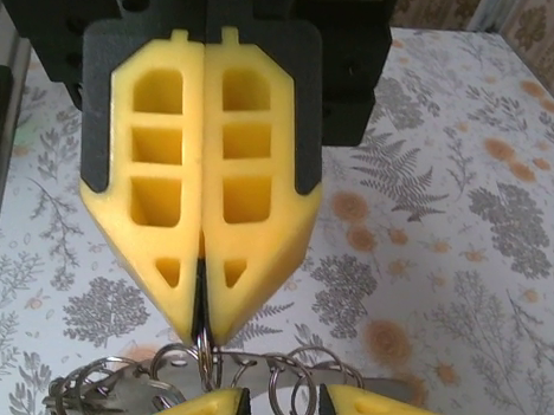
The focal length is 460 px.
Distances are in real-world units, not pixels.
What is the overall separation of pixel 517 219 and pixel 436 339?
0.197m

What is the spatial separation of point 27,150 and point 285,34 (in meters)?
0.421

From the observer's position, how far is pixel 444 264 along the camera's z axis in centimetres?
44.1

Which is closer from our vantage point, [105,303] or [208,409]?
[208,409]

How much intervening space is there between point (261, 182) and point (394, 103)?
54.0cm

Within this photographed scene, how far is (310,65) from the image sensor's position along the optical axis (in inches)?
4.07

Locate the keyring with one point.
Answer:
(204, 349)

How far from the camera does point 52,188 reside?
1.392 ft

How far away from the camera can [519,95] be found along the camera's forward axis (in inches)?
26.30

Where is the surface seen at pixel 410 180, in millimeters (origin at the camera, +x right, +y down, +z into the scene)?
(147, -29, 510)

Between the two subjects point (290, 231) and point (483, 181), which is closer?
point (290, 231)

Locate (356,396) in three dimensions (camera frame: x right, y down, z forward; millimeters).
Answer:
(14, 34, 81)

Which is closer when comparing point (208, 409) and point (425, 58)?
point (208, 409)

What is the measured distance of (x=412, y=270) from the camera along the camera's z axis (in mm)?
430

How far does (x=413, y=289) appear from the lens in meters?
0.417

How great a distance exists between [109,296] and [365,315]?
8.32 inches

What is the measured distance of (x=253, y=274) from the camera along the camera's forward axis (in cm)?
9.5

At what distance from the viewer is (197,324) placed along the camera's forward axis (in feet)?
0.308
